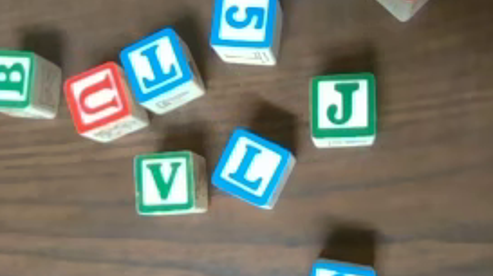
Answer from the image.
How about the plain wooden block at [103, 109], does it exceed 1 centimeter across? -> yep
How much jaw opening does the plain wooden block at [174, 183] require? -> 3.7 centimeters
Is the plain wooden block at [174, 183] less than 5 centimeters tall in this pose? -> yep
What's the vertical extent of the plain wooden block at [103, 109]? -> 3.1 centimeters
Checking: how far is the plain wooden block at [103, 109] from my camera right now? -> 29.7 centimeters
